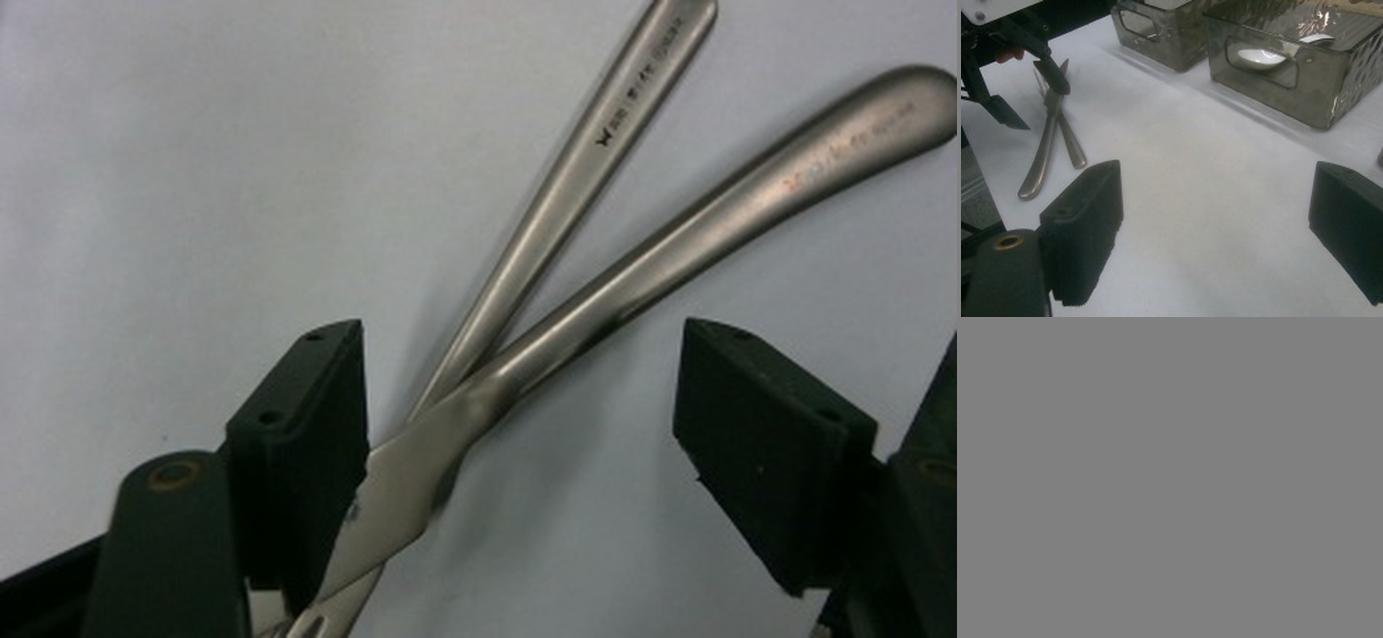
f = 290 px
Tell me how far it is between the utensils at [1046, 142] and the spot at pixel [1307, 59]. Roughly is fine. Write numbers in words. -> Twenty-six centimetres
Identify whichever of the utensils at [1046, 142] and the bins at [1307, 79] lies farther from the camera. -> The utensils
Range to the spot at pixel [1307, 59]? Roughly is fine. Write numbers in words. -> Twenty-one centimetres
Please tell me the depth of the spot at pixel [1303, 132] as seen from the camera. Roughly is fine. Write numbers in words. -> Twenty-five centimetres
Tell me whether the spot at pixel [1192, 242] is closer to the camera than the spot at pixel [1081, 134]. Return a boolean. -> True
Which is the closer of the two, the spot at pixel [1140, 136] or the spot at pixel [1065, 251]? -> The spot at pixel [1065, 251]
